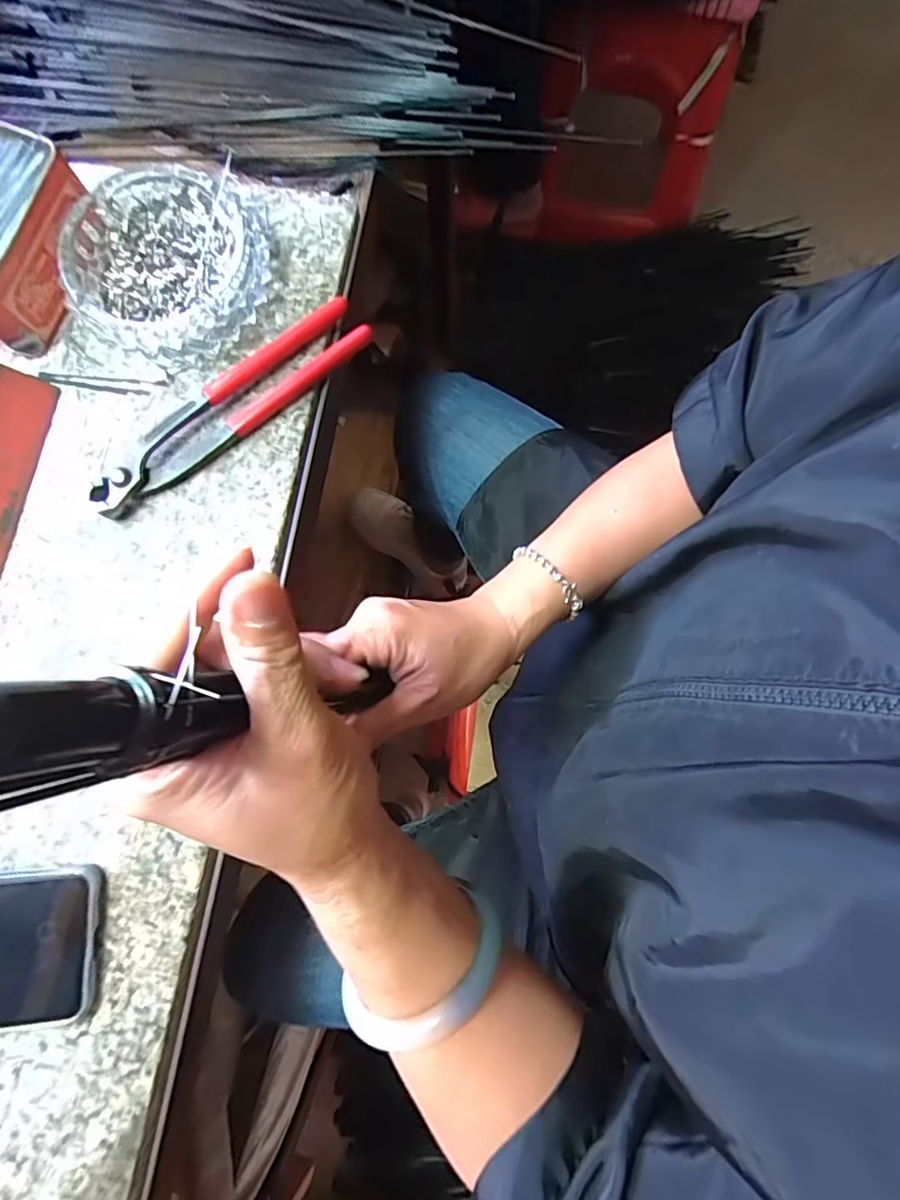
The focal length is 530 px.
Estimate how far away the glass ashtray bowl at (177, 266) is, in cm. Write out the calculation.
Opposite edges: (57, 264), (270, 264)
Real size across the view: about 13.5 cm
Apparent size = 270 - 57 = 213 px
Depth = focal length * real size / apparent size = 530 * 13.5 / 213 = 33.6 cm
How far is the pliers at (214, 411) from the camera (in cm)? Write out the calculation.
Opposite edges: (101, 516), (360, 324)
Real size across the view: about 20.2 cm
Apparent size = sqrt((360 - 101)^2 + (516 - 324)^2) = 322 px
Depth = focal length * real size / apparent size = 530 * 20.2 / 322 = 33.2 cm
